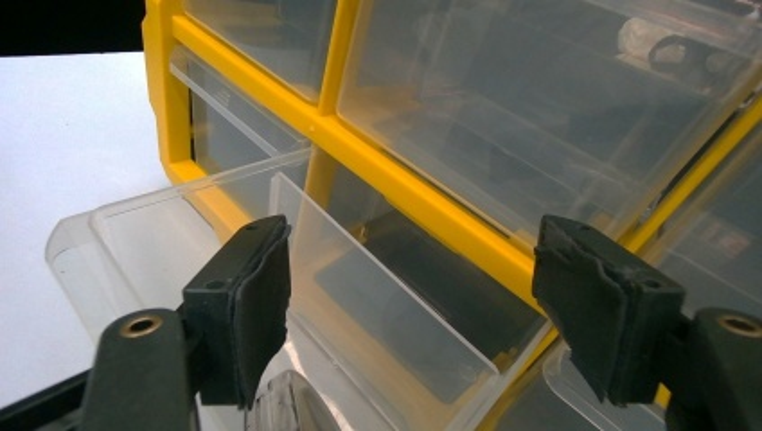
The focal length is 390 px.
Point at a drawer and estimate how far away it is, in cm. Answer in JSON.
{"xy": [547, 103], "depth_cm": 11.0}
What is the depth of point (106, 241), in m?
0.115
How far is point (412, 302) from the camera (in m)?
0.132
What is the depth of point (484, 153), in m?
0.127
